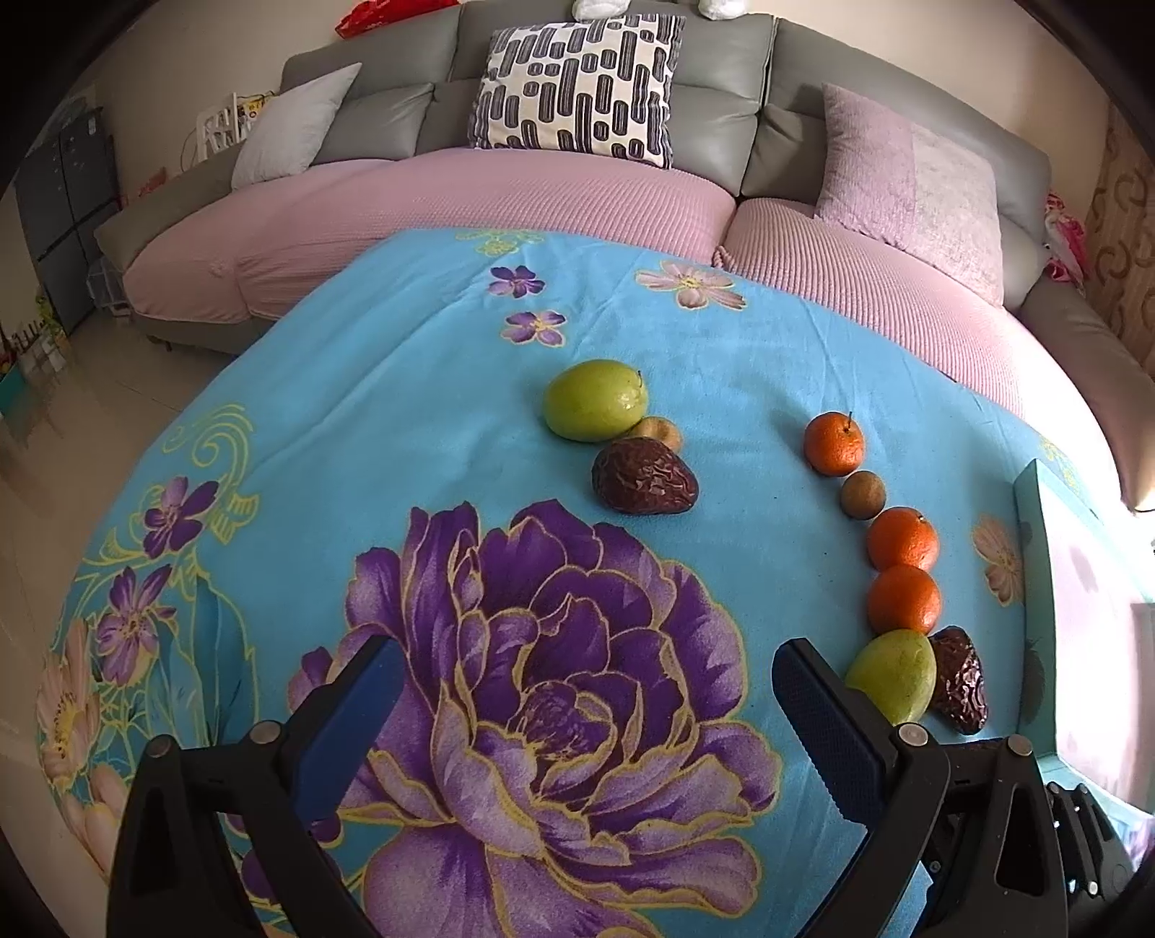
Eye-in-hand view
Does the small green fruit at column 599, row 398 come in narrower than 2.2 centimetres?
No.
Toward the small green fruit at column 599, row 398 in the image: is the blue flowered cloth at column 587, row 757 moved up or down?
Up.
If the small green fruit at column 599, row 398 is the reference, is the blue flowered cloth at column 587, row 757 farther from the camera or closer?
Closer.
